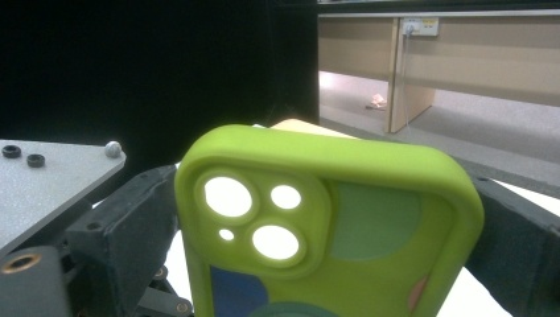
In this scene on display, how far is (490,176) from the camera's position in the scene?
139.7 centimetres

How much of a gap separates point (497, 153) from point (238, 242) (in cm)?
189.4

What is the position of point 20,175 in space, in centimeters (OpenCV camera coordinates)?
(-7.8, 0.5, 8.5)

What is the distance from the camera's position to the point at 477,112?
195.6 centimetres

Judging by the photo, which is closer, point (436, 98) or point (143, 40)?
point (143, 40)

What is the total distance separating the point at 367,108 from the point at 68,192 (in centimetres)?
224.9

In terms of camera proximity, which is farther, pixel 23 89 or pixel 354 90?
pixel 354 90

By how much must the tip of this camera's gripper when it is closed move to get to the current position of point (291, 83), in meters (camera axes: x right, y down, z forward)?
(0.051, -0.407, 1.422)

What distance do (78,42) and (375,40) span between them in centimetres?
140.9

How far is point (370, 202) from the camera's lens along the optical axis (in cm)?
6.3

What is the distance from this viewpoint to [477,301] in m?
0.247

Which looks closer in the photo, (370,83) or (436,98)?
(436,98)

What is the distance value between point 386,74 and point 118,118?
140.4cm

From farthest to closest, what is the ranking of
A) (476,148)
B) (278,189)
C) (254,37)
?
(476,148)
(254,37)
(278,189)

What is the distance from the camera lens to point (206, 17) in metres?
1.186

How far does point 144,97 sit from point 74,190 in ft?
3.481

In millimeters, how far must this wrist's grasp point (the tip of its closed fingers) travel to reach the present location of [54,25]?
995

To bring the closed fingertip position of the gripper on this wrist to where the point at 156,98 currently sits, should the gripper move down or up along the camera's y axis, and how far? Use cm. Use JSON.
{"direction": "up", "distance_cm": 23.4}

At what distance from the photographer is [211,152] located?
6.2cm

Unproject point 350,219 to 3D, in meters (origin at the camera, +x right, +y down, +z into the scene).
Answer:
(0.016, 0.014, 0.065)

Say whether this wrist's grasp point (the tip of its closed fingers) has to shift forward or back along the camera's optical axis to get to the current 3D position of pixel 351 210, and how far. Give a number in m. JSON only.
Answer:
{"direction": "back", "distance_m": 0.048}

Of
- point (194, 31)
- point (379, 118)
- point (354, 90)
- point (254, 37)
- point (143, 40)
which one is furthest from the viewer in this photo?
point (354, 90)

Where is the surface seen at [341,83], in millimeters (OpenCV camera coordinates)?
(578, -707, 2704)

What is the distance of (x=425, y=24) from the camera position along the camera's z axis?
4.570ft

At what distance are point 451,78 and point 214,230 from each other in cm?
168.9

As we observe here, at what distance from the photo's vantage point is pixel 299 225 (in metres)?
0.067

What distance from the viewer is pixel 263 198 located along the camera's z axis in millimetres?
65
